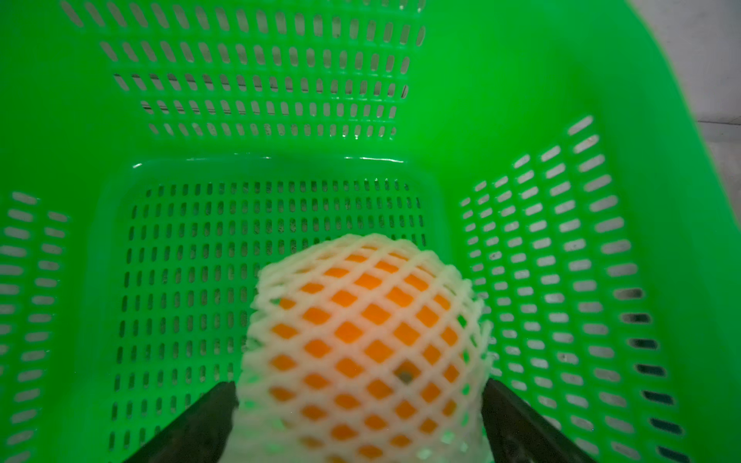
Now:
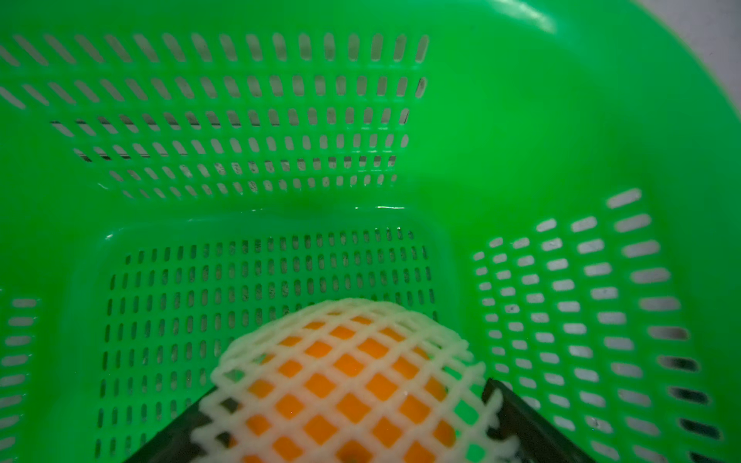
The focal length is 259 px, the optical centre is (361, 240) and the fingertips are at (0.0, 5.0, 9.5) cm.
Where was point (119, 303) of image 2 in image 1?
[140, 230]
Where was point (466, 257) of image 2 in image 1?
[454, 205]
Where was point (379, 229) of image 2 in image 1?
[378, 180]
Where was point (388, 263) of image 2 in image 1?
[386, 209]
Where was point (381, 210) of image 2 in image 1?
[381, 161]
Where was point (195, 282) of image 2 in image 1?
[211, 215]
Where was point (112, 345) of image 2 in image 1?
[134, 266]
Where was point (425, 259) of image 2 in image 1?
[419, 208]
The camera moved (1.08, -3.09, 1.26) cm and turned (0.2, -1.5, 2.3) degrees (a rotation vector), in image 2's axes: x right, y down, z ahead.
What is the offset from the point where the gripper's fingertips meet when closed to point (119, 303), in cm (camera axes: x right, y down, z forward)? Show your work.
Match in image 1: (140, 230)
Lens distortion: small
Corrected for the turn = (140, 230) rotated by (-0.2, 1.5, -2.3) degrees = (151, 240)
Parallax in y = 240 − 303 = -63 px
Pixels from centre = 240 − 240 = 0 px
Depth = (focal length × move down − pixels from centre × move ahead) ÷ parallax = (259 × (-3.09) − 0 × 1.26) ÷ (-63) = (-800.31 − 0) ÷ (-63) = -800.31 ÷ (-63) = 12.7 cm
Right of the camera ≈ -11.9 cm
Down from the camera ≈ 2.9 cm
Offset = (right, down, depth) − fingertips = (-11.9, 2.9, 12.7) − (0.0, 5.0, 9.5) = (-11.9, -2.1, 3.2) cm
Between the fingers? no
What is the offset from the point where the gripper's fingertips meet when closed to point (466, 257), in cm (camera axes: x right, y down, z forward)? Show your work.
Match in image 1: (454, 205)
Lens distortion: small
Corrected for the turn = (454, 205) rotated by (-0.2, 1.5, -2.3) degrees = (460, 202)
Parallax in y = 202 − 257 = -55 px
Pixels from centre = 202 − 240 = -38 px
Depth = (focal length × move down − pixels from centre × move ahead) ÷ parallax = (259 × (-3.09) − (-38) × 1.26) ÷ (-55) = (-800.31 − (-47.88)) ÷ (-55) = -752.43 ÷ (-55) = 13.7 cm
Right of the camera = (x − centre x) × depth ÷ focal length = (466 − 361) × 13.7 ÷ 259 = 5.6 cm
Down from the camera = (y − centre y) × depth ÷ focal length = (257 − 240) × 13.7 ÷ 259 = 0.9 cm
Offset = (right, down, depth) − fingertips = (5.6, 0.9, 13.7) − (0.0, 5.0, 9.5) = (5.6, -4.1, 4.2) cm
Between the fingers? no
